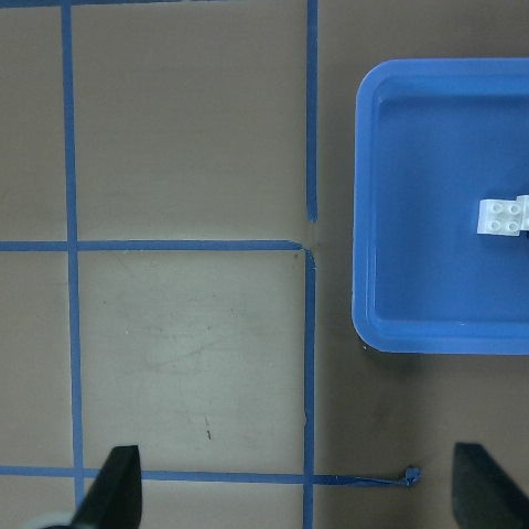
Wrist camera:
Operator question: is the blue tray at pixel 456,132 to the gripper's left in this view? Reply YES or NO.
NO
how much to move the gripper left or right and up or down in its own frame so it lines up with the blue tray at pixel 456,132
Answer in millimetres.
right: 173 millimetres and up: 147 millimetres
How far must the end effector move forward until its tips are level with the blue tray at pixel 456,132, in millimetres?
348 millimetres
